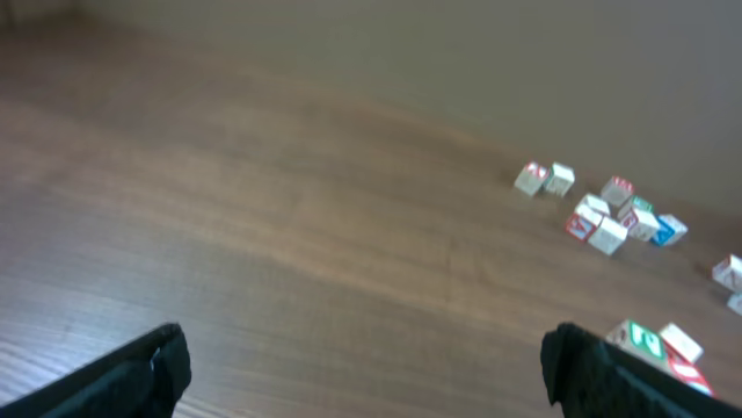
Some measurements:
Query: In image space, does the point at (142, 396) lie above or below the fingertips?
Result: below
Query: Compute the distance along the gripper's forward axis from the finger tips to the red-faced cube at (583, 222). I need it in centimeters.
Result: 33.2
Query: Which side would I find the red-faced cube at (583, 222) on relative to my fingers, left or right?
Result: right
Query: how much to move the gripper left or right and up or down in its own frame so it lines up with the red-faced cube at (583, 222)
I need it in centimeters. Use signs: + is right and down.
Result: [25.7, 14.2]
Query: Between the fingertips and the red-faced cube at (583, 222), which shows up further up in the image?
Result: the red-faced cube at (583, 222)
